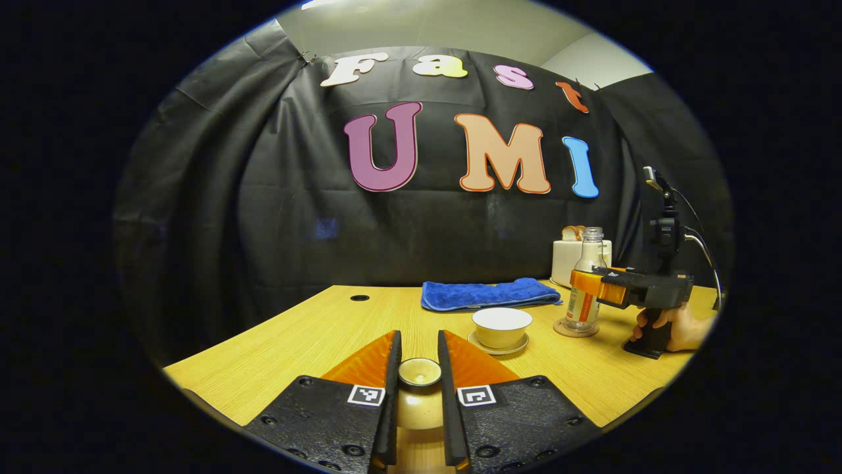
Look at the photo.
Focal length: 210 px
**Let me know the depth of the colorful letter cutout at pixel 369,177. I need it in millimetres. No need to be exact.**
Around 611 millimetres

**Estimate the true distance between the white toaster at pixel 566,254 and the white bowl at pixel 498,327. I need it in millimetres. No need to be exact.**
Around 468 millimetres

